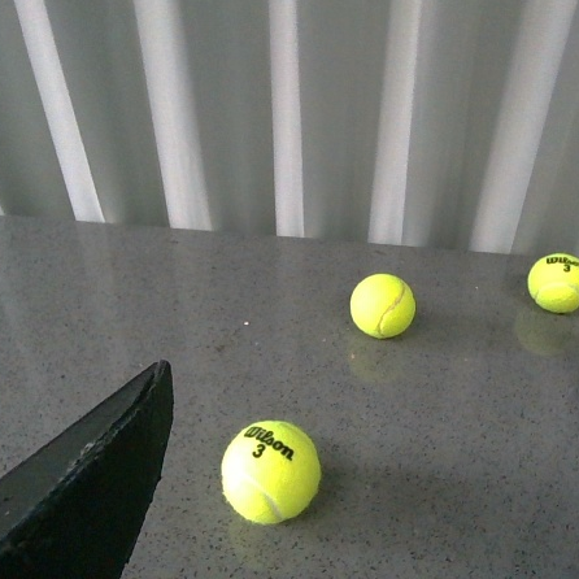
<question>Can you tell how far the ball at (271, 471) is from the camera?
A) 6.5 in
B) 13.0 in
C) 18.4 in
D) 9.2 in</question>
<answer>B</answer>
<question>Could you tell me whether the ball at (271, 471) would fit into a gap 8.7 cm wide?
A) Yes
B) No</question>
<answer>A</answer>
